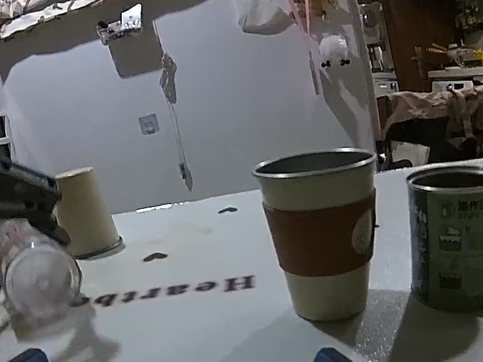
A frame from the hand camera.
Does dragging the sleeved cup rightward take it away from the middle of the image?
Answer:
yes
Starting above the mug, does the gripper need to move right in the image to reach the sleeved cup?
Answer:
yes
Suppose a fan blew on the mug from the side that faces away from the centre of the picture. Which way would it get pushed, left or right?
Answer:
right
